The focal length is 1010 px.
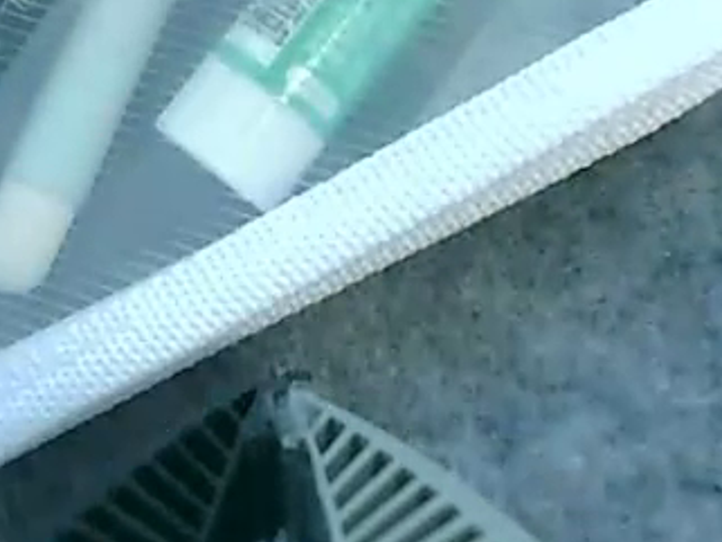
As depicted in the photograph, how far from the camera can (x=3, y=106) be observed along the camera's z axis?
152 millimetres

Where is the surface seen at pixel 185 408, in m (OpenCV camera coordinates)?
(-0.025, 0.020, 0.144)

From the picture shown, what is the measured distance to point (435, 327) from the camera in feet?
0.46

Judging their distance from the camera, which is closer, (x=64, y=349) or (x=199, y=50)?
(x=64, y=349)

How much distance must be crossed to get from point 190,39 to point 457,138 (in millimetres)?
51

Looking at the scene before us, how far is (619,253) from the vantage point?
13.8 centimetres

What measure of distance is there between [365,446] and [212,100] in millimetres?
49

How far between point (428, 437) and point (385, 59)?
0.05 meters

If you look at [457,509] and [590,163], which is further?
[590,163]

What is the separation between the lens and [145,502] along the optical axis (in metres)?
0.11

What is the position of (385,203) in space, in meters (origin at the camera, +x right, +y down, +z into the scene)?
(0.003, -0.008, 0.121)

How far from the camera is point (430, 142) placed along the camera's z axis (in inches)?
4.75

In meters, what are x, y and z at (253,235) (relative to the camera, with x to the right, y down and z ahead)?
(-0.013, -0.004, 0.123)

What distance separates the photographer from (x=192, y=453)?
117 mm

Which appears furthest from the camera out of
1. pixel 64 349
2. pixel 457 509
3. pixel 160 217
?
pixel 160 217

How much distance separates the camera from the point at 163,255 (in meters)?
0.15

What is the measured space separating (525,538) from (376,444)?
22 mm

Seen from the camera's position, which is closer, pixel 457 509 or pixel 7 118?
pixel 457 509

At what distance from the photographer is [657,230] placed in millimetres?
137

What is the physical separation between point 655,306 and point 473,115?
0.125ft

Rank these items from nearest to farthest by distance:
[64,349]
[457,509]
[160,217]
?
[457,509], [64,349], [160,217]

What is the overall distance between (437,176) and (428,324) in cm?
2.7

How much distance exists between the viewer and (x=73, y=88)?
15.1 cm
